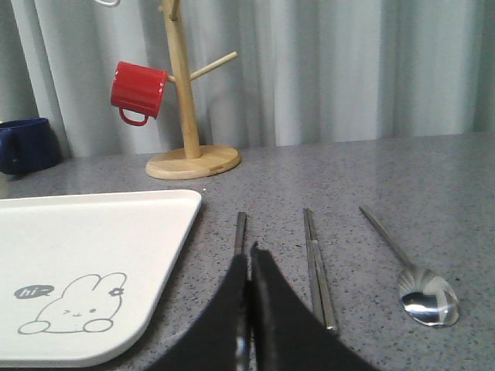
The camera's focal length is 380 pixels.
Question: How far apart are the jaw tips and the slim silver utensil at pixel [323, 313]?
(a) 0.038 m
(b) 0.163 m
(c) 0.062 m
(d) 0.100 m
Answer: b

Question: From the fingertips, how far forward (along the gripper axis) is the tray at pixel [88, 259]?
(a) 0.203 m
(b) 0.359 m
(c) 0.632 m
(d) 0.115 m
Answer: a

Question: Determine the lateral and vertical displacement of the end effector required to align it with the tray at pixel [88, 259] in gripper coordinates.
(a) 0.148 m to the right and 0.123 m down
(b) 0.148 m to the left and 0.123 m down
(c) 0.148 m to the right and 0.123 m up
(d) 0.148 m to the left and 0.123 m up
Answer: b

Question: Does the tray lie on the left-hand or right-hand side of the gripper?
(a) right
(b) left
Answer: b

